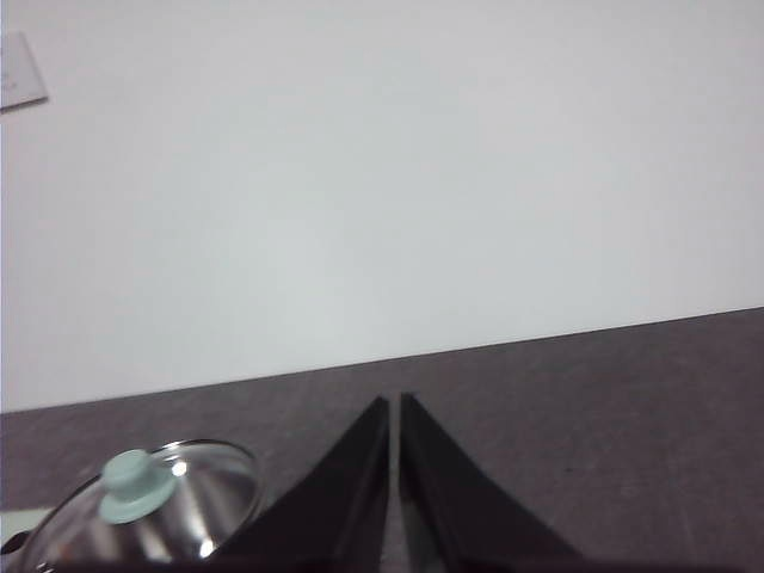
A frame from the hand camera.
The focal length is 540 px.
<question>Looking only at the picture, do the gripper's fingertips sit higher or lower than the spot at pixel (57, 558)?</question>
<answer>Higher</answer>
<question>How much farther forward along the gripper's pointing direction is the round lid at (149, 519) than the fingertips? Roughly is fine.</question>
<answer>About 17 cm</answer>
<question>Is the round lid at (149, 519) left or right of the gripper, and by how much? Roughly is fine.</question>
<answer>16 cm to the left</answer>
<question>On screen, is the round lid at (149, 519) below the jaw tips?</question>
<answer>Yes</answer>
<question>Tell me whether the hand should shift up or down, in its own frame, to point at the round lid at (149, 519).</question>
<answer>Down</answer>
